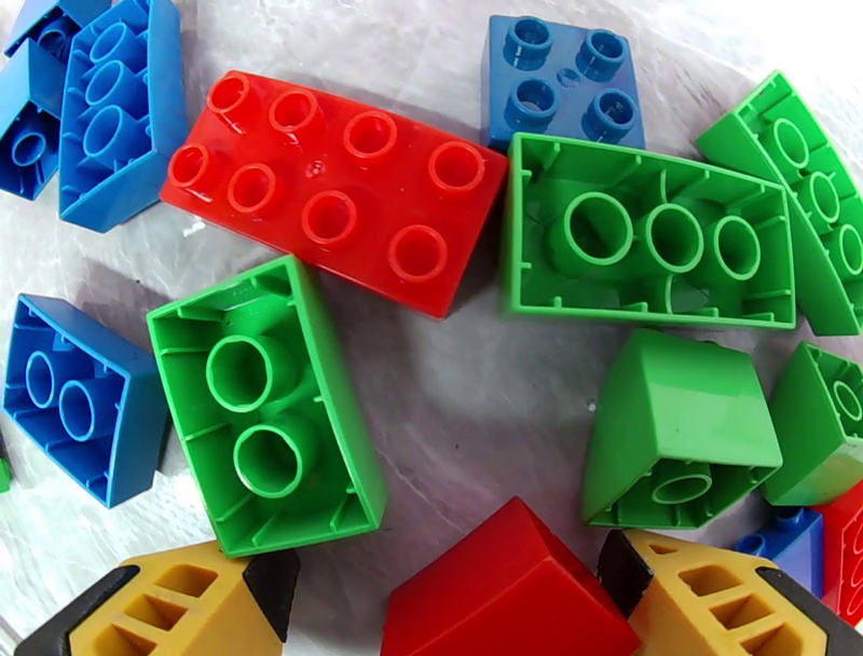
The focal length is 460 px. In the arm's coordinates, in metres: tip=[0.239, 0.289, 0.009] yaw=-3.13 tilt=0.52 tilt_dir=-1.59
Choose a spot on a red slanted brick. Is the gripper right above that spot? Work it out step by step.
Red slanted brick: at (506, 599)
Where the gripper would land: (453, 557)
Gap right in the image ≈ 0.008 m
Gap up in the image ≈ 0.004 m
Image right, in the arm's axes = (cos(yaw), sin(yaw)) = (cos(-3.13), sin(-3.13)) = (-1.000, -0.012)
Image up, in the arm's axes = (-sin(yaw), cos(yaw)) = (0.012, -1.000)
Move = gap right * image right + gap up * image up = 0.008 * (-1.000, -0.012) + 0.004 * (0.012, -1.000) = (-0.008, -0.004) m
Target = tip + move = (0.239, 0.289) + (-0.008, -0.004) = (0.231, 0.285) m
Length of the move = sqrt((-0.008)^2 + (-0.004)^2) = 0.009 m
Lined up (within 0.02 m)? 0.009 < 0.02, so yes
